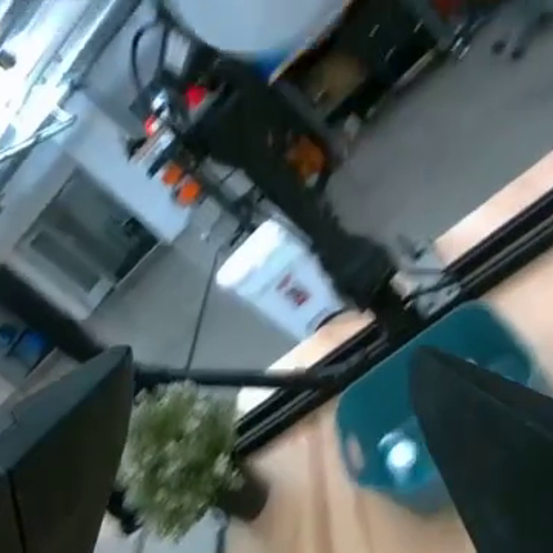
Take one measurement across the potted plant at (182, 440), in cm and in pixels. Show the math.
Actual size: about 16.7 cm
Edge pixels: (169, 384), (202, 517)
Size in pixels = sqrt((202 - 169)^2 + (517 - 384)^2) = 137 px
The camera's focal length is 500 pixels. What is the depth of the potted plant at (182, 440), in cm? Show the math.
Distance = focal length * actual size / size in pixels = 500 * 16.7 / 137 = 60.9 cm
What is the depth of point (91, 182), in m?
5.132
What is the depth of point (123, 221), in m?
5.278
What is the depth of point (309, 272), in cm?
242.0
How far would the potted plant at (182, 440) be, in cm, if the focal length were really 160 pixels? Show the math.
Distance = focal length * actual size / size in pixels = 160 * 16.7 / 137 = 19.5 cm
